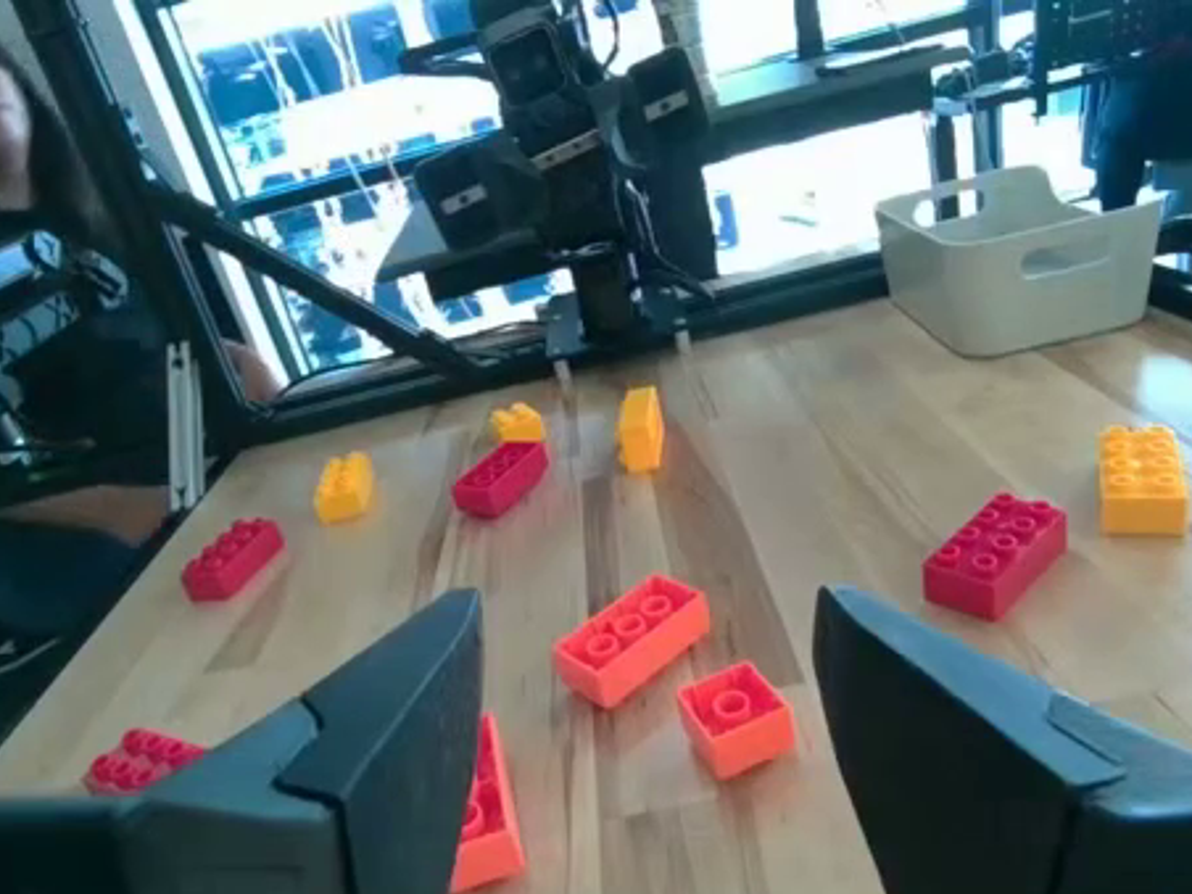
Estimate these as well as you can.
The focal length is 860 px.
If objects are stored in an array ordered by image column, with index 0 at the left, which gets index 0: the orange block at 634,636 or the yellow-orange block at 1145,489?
the orange block
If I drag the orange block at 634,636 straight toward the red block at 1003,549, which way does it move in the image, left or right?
right
